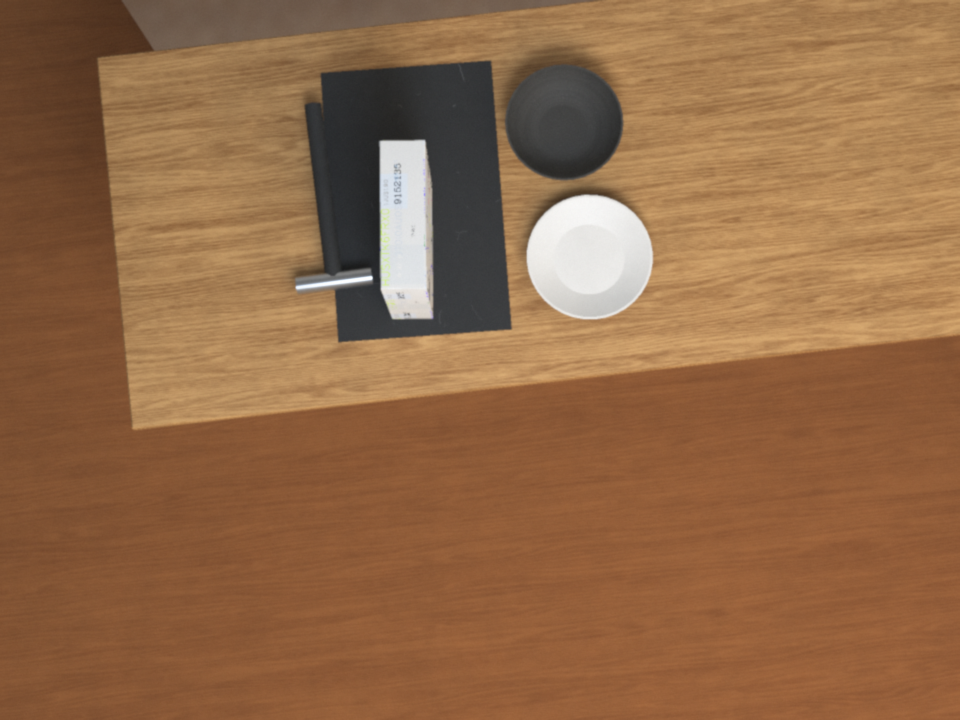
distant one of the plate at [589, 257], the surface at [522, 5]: surface at [522, 5]
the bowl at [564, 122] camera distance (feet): 8.9
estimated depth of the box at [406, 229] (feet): 7.8
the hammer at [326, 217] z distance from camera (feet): 8.7
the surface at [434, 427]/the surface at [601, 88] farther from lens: surface at [434, 427]
